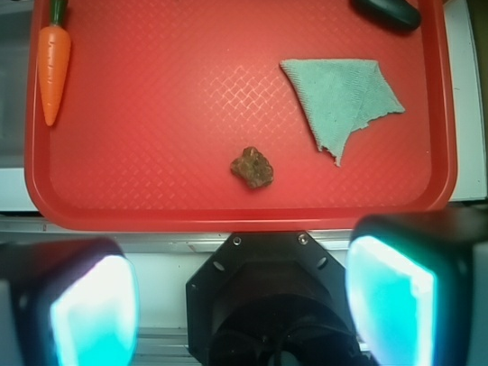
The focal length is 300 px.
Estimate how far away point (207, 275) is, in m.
0.254
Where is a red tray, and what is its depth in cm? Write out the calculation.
Position in the image: (150, 204)
Opposite edges: (28, 82), (449, 82)
Size in pixels = 449 - 28 = 421 px
Physical size ~ 40.8 cm
Distance from the camera = focal length * physical size / size in pixels = 300 * 40.8 / 421 = 29.1 cm
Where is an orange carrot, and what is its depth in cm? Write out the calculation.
Position in the image: (51, 60)
Opposite edges: (37, 59), (69, 59)
Size in pixels = 69 - 37 = 32 px
Physical size ~ 2.9 cm
Distance from the camera = focal length * physical size / size in pixels = 300 * 2.9 / 32 = 27.2 cm
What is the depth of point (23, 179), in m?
0.280
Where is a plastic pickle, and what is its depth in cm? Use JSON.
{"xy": [384, 5], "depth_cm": 27.5}
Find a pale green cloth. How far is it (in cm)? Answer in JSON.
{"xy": [345, 100], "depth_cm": 28.2}
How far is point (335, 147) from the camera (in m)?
0.282
